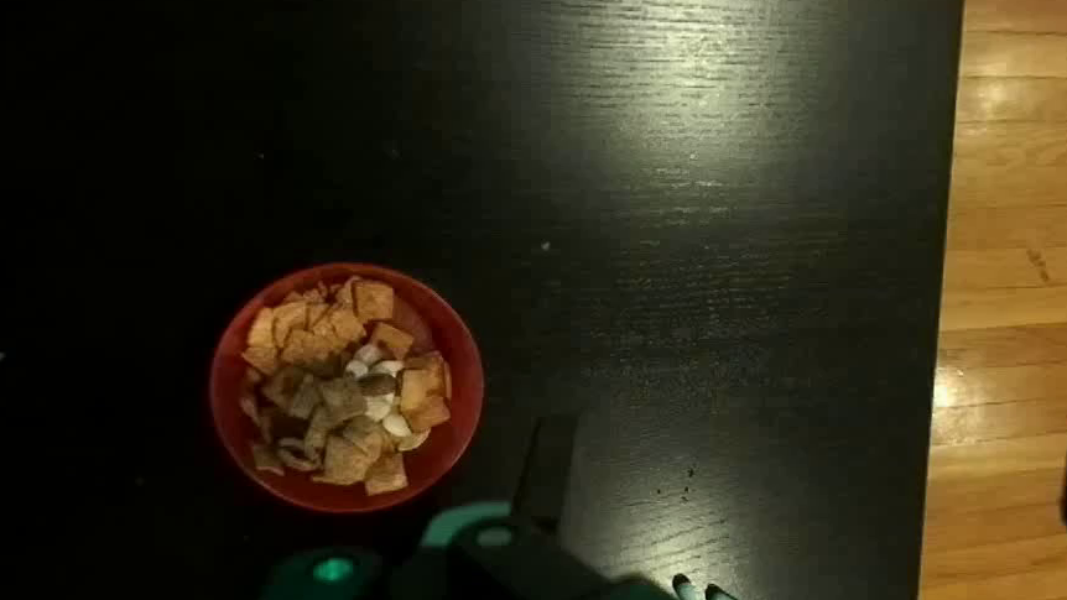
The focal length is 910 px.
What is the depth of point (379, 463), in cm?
44.0
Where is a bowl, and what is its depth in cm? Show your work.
Location: (427, 317)
Edge pixels: (209, 387), (483, 387)
Size in pixels = 483 - 209 = 274 px
Physical size: about 12.5 cm
Depth = focal length * physical size / size in pixels = 910 * 12.5 / 274 = 41.5 cm
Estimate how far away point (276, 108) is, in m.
0.428
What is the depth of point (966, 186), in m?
1.380
